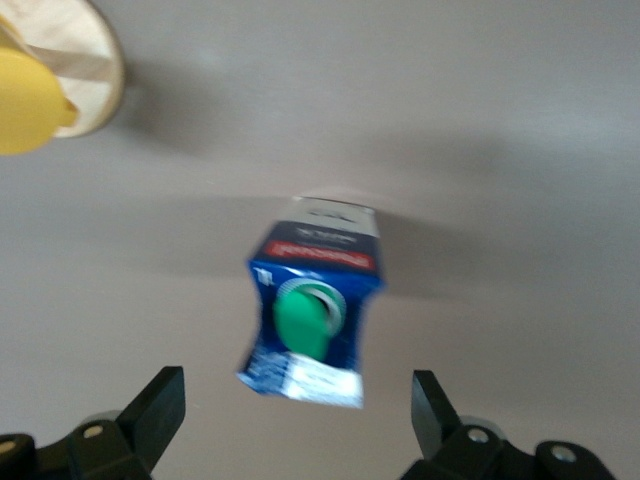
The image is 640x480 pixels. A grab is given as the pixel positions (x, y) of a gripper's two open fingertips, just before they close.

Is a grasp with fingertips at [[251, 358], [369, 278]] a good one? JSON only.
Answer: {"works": false, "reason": "slips"}

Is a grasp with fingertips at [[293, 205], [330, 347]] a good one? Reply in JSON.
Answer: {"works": false, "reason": "finger_hits_object"}

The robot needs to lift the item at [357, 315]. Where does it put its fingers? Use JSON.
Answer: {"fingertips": [[240, 310], [380, 323]]}

